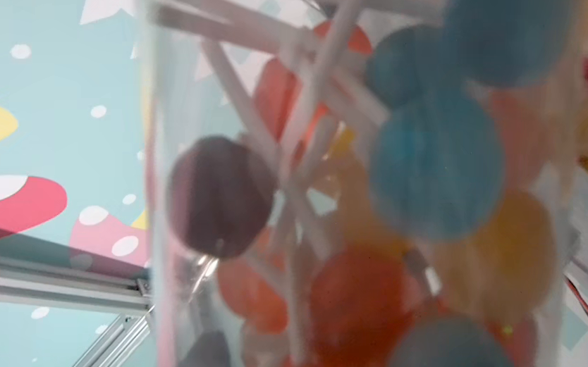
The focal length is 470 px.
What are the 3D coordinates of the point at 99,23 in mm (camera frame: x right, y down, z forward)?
(-184, -146, 461)

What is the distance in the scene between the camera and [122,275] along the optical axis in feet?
2.346

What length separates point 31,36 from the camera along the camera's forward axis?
1.444 feet

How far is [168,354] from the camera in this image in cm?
7.5

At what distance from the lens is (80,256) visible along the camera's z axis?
652 mm

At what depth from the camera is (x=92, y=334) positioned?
2.469 ft

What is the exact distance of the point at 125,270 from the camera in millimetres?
713

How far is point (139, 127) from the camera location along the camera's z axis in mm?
566

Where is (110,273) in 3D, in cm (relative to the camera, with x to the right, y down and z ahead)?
(-23.9, 10.5, 70.0)

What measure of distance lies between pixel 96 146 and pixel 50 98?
3.07 inches

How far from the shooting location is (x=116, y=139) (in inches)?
22.08
